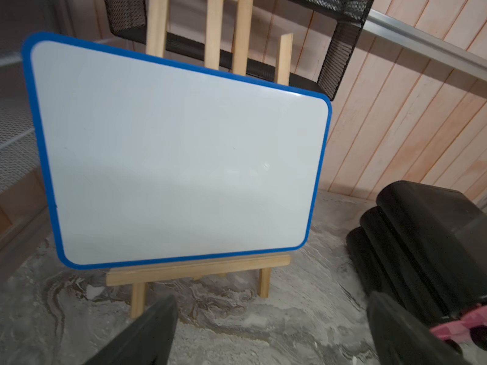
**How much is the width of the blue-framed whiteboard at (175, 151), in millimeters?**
192mm

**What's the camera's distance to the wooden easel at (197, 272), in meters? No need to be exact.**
0.25m

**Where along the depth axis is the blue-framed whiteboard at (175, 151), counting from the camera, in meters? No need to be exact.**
0.20m

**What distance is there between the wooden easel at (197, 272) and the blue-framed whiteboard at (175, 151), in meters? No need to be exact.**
0.14m

